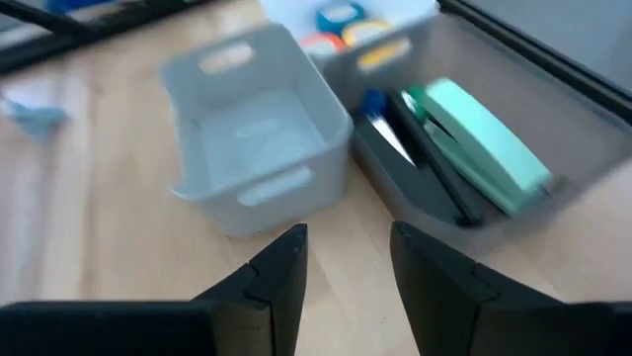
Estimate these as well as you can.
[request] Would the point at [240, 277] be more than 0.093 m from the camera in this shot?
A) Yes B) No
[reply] B
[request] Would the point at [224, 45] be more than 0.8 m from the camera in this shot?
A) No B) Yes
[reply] A
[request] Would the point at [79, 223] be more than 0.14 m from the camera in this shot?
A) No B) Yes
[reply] B
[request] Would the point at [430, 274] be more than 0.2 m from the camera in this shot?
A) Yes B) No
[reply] B
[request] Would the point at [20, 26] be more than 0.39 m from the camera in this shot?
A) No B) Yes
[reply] B
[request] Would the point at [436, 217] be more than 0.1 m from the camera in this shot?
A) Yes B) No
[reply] A
